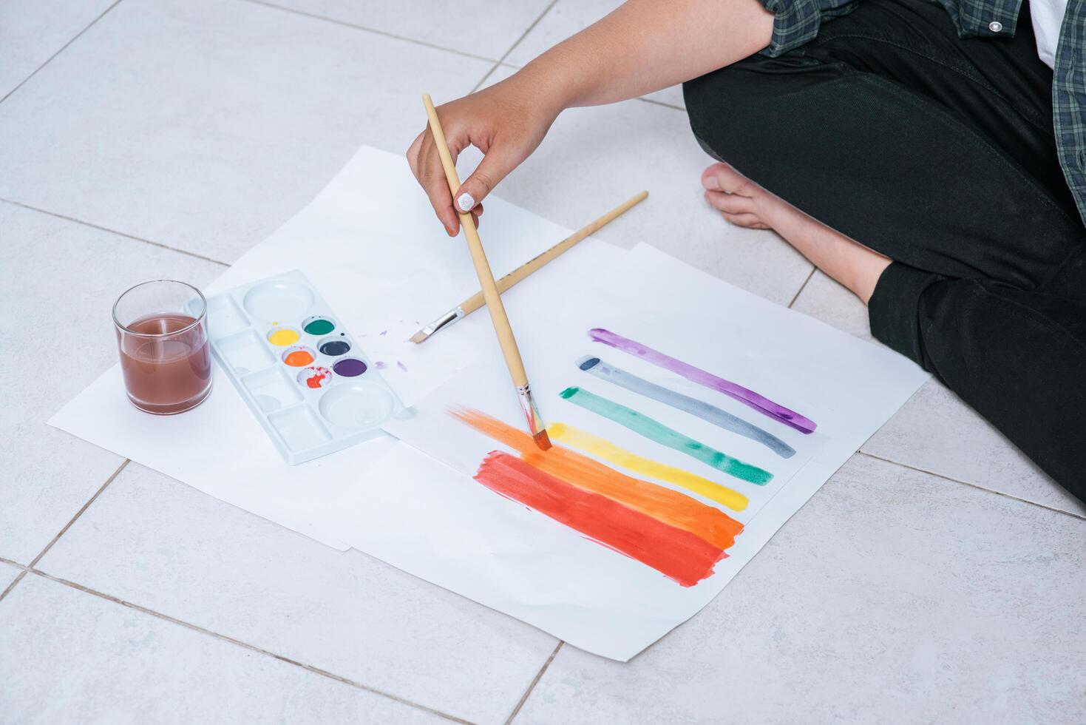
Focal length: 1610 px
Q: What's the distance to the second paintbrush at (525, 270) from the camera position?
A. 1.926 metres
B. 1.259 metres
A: B.
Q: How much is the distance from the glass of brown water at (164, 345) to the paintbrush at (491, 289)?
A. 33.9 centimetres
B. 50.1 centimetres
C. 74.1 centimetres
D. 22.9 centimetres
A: D.
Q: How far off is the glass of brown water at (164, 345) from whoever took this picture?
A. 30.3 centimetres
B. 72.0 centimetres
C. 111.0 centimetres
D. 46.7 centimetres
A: C.
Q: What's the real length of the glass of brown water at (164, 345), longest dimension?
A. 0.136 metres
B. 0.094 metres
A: B.
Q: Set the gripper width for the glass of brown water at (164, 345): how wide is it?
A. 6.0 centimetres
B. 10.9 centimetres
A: A.
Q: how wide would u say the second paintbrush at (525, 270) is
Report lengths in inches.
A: 0.3 inches
